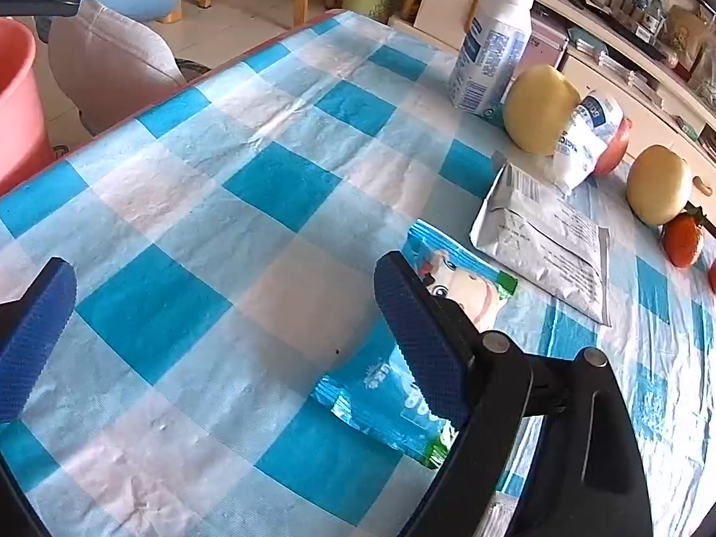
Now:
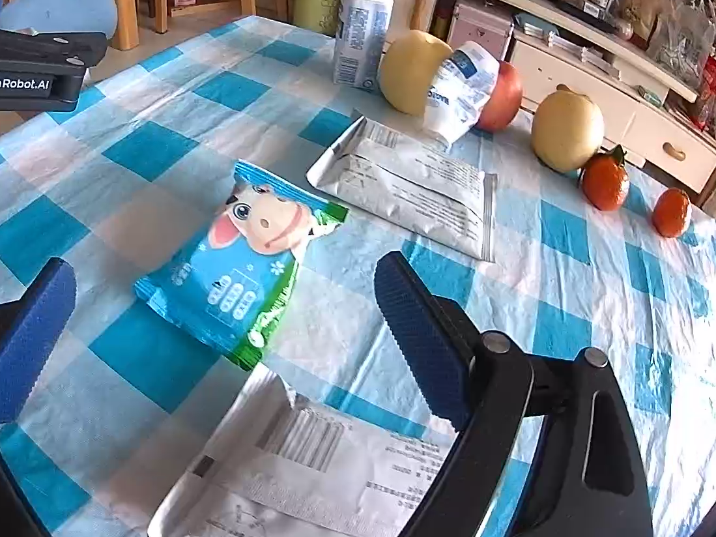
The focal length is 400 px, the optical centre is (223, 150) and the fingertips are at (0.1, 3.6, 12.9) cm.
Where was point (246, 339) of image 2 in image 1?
[437, 438]
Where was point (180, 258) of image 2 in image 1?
[372, 355]
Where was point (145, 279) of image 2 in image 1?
[326, 379]
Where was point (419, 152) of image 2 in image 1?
[556, 206]
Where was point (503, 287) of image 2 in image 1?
[615, 351]
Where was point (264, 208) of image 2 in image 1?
[460, 290]
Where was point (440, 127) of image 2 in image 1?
[566, 175]
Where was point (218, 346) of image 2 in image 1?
[409, 449]
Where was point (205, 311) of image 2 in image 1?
[400, 415]
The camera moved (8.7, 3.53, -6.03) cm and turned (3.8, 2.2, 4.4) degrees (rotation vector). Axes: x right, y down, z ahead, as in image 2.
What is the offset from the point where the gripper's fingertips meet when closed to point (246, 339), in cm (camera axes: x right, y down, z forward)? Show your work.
In image 1: (437, 438)
Lens distortion: too large to triangulate
Depth by eye ≈ 17.6 cm
Right of the camera ≈ 1.1 cm
Down from the camera ≈ 9.0 cm
From the fingertips = (right, down, depth) - fingertips = (1.1, 9.0, 17.6) - (0.1, 3.6, 12.9) = (1.0, 5.4, 4.7) cm
Between the fingers? no
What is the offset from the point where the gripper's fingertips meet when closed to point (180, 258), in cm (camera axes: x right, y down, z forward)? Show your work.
In image 1: (372, 355)
Lens distortion: too large to triangulate
Depth by eye ≈ 20.0 cm
Right of the camera ≈ -2.3 cm
Down from the camera ≈ 5.6 cm
From the fingertips = (right, down, depth) - fingertips = (-2.3, 5.6, 20.0) - (0.1, 3.6, 12.9) = (-2.4, 2.0, 7.1) cm
Between the fingers? no
